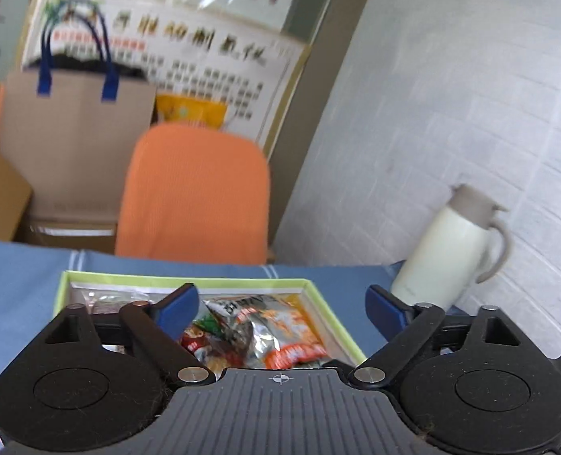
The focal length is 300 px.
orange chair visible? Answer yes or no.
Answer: yes
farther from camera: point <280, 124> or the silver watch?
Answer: I can't find the silver watch in this picture.
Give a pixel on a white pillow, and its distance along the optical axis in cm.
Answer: I can't tell, because I don't see any white pillow.
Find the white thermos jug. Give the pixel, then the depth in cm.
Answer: <451, 250>, 46.8 cm
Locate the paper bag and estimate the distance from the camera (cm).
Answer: <77, 134>, 58.2 cm
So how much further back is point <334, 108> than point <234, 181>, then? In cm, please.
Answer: 28.3 cm
